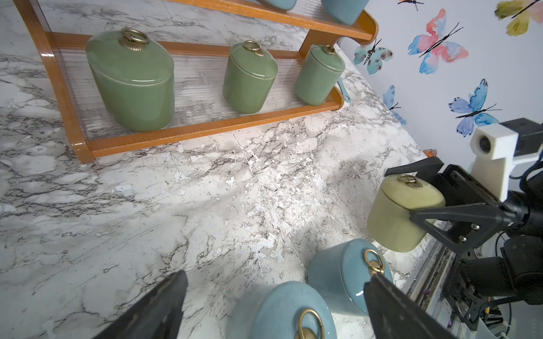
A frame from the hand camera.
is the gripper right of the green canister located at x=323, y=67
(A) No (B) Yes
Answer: (A) No
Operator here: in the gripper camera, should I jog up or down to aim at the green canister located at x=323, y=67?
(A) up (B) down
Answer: (A) up
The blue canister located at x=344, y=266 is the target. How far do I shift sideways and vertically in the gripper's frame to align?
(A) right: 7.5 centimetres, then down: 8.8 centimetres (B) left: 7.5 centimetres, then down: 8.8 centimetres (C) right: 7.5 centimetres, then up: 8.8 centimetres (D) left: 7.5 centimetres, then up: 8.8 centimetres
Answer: (A) right: 7.5 centimetres, then down: 8.8 centimetres
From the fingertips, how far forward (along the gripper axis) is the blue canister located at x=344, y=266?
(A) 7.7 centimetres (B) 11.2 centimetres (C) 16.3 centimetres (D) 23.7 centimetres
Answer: (A) 7.7 centimetres
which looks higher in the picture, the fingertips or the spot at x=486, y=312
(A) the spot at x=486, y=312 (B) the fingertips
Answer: (B) the fingertips
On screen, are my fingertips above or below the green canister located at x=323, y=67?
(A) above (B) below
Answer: (B) below
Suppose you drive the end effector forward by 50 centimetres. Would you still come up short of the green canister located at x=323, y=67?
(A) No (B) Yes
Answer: (A) No
